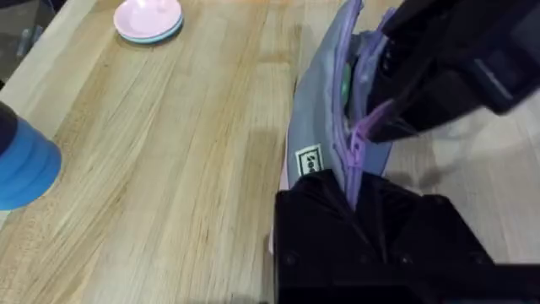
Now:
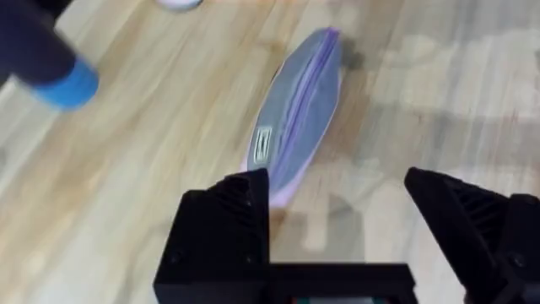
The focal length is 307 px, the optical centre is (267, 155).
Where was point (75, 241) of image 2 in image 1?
out of view
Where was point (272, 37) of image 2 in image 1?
[275, 49]
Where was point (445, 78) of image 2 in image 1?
hidden
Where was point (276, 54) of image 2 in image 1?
[286, 64]
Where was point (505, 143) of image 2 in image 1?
out of view
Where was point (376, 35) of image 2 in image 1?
hidden
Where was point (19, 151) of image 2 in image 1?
out of view
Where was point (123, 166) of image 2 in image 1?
[115, 268]
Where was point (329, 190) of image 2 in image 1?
hidden
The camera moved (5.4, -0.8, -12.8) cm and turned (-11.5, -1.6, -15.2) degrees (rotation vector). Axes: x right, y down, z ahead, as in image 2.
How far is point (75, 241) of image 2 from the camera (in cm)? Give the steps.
Match in image 1: out of view, so can't triangulate
Depth by eye ≈ 35.4 cm
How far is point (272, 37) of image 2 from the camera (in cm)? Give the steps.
Match in image 1: (275, 49)
Lens distortion: small
With the camera's turn undone = (275, 49) rotated by (11.5, 1.6, 15.2) degrees = (324, -18)
Disparity in y = -18 − 37 = -55 px
Pixels from centre = -18 − 155 = -173 px
Depth = (focal length × move down − pixels from centre × move ahead) / disparity = (307 × (-0.8) − (-173) × (-12.8)) / (-55) = (-245.6 − 2214.4) / (-55) = -2460 / (-55) = 44.7 cm
